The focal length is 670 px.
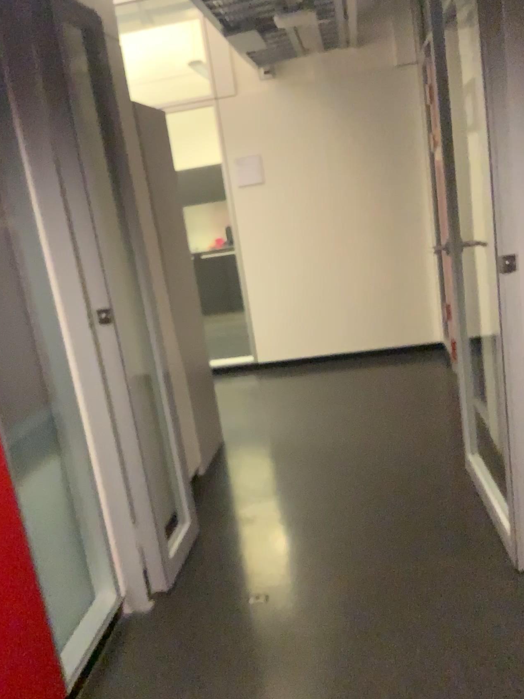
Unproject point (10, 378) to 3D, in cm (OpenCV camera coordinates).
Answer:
(-74, 9, 196)

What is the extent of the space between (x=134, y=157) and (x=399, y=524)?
1899 millimetres

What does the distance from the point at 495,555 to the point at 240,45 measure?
301 centimetres

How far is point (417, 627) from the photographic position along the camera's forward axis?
2.07 metres

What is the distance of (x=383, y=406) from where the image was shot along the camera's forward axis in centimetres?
417

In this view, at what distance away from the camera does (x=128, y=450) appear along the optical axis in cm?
234

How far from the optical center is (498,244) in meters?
2.00

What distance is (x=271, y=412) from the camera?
14.5ft

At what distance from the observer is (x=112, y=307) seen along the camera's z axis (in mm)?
2423

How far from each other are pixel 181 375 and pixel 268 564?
1.18m

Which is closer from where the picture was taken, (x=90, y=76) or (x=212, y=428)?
(x=90, y=76)

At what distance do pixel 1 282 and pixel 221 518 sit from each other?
1.52 m

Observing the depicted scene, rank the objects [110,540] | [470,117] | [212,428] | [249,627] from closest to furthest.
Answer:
1. [249,627]
2. [110,540]
3. [470,117]
4. [212,428]

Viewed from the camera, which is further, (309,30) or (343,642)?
(309,30)

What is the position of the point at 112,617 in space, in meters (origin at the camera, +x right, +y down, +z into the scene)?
(-0.53, 0.95, 2.35)

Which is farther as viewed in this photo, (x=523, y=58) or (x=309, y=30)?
(x=309, y=30)

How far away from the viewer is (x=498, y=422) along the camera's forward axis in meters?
2.44

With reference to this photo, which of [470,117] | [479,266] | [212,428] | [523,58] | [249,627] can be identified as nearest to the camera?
[523,58]

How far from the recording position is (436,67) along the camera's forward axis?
278 cm

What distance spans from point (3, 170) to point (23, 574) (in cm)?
117

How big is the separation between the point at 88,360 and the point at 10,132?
73cm

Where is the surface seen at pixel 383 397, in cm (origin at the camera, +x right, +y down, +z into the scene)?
(79, 31, 436)

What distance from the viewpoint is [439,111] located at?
2.85 m
